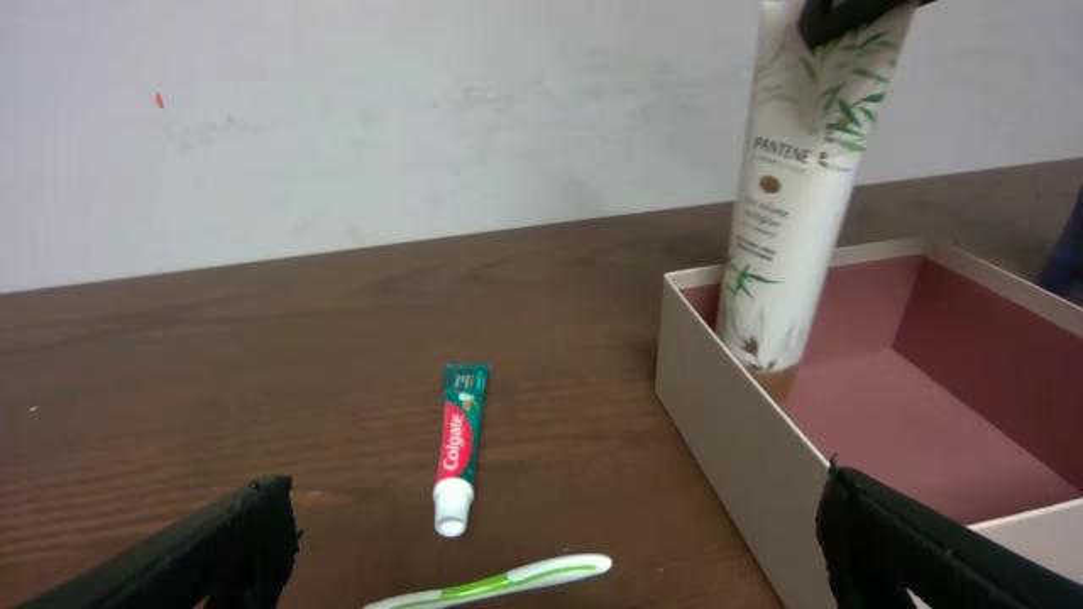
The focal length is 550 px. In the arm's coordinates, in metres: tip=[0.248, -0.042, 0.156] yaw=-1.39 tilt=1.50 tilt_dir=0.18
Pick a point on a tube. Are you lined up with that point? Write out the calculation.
Tube: at (464, 374)
Spot straight below the gripper: below the picture
Error right in the picture ≈ -0.059 m
Error up in the picture ≈ 0.244 m
Picture right, in the arm's axes = (cos(yaw), sin(yaw)) = (cos(-1.39), sin(-1.39)) = (0.180, -0.984)
Picture up, in the arm's axes = (-sin(yaw), cos(yaw)) = (0.984, 0.180)
Move = error right × picture right + error up × picture up = -0.059 × (0.180, -0.984) + 0.244 × (0.984, 0.180) = (0.229, 0.102) m
Target = tip + move = (0.248, -0.042) + (0.229, 0.102) = (0.477, 0.060) m
Length of the move = √(0.229² + 0.102²) = 0.251 m
Lined up (within 0.02 m)? 0.251 ≥ 0.02, so no
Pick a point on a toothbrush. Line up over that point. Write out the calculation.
Toothbrush: at (562, 569)
Spot straight below the gripper: below the picture
Error right in the picture ≈ 0.006 m
Error up in the picture ≈ 0.095 m
Picture right, in the arm's axes = (cos(yaw), sin(yaw)) = (cos(-1.39), sin(-1.39)) = (0.180, -0.984)
Picture up, in the arm's axes = (-sin(yaw), cos(yaw)) = (0.984, 0.180)
Move = error right × picture right + error up × picture up = 0.006 × (0.180, -0.984) + 0.095 × (0.984, 0.180) = (0.095, 0.011) m
Target = tip + move = (0.248, -0.042) + (0.095, 0.011) = (0.343, -0.031) m
Length of the move = √(0.095² + 0.011²) = 0.096 m
Lined up to begin with (within 0.02 m)? 0.096 ≥ 0.02, so no
